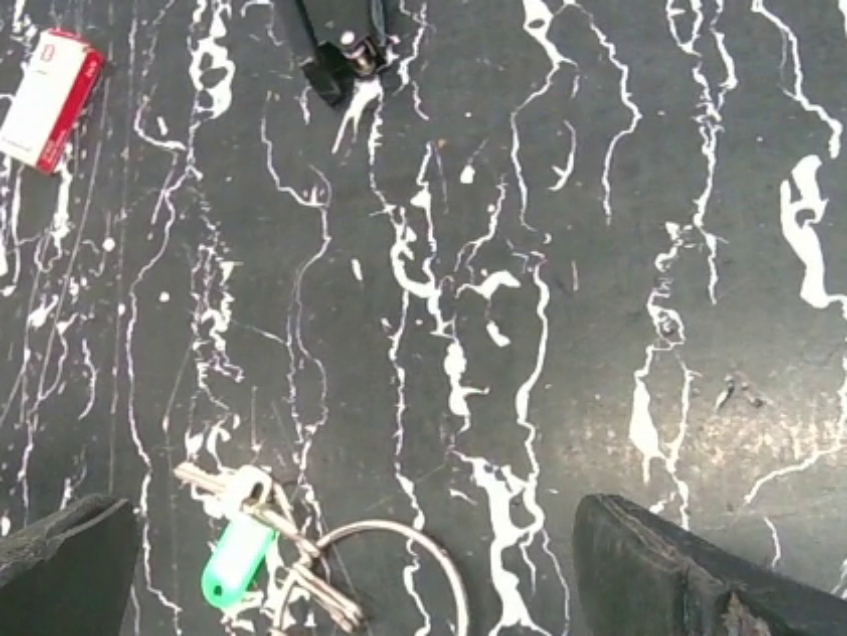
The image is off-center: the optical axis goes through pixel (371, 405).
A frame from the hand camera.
Locate the green key in 3D relative to the camera. Output x, y, z in inches, where the axes are x right, y down, z forward.
[-2.2, 2.4, 13.4]
